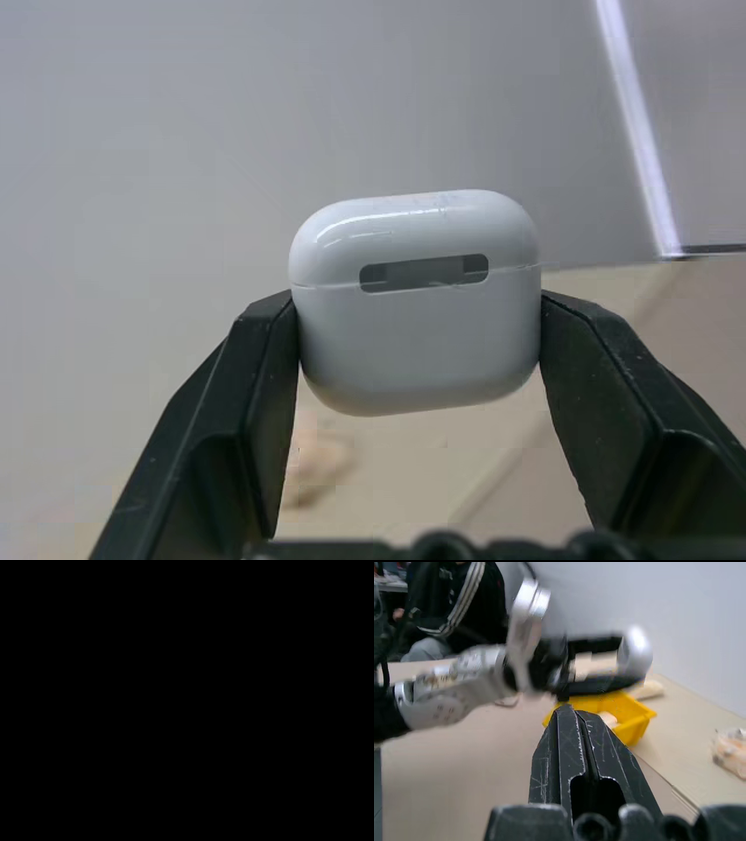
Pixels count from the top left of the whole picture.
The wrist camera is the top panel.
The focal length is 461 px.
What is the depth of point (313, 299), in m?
0.09
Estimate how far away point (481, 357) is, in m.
0.09
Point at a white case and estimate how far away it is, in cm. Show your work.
Position in the image: (415, 299)
Edge pixels: (298, 315), (540, 288)
Size in pixels = sqrt((540 - 298)^2 + (315 - 288)^2) = 244 px
Actual size ≈ 4.7 cm
Distance = focal length * actual size / size in pixels = 461 * 4.7 / 244 = 8.9 cm
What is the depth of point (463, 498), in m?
0.35
